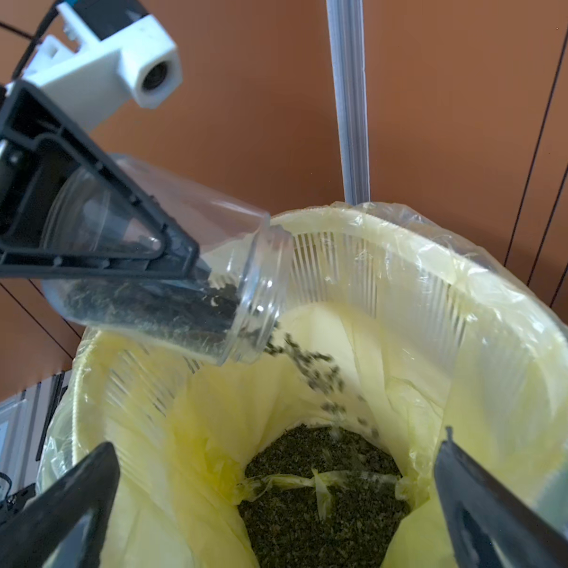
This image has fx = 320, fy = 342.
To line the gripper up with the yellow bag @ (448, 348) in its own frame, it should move 12.4 cm to the right and 5.9 cm down.
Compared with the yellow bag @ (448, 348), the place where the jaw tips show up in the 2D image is lower.
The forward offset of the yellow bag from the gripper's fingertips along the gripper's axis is 12.5 cm.
